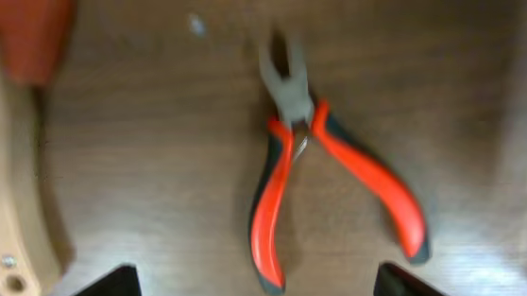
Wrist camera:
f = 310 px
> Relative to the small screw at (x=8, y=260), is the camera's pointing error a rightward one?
yes
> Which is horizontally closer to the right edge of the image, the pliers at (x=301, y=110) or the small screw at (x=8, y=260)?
the pliers
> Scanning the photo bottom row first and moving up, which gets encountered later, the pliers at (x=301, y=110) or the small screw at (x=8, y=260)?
the pliers
